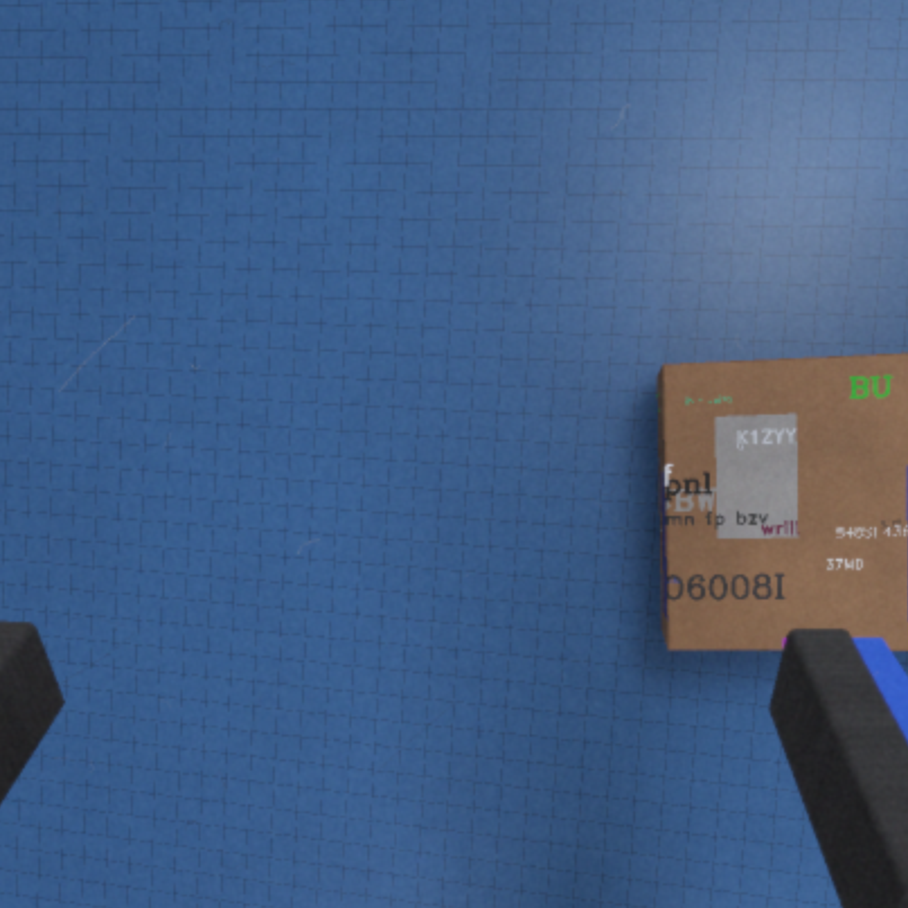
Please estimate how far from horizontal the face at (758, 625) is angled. Approximately 0°
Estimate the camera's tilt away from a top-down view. Approximately 11°
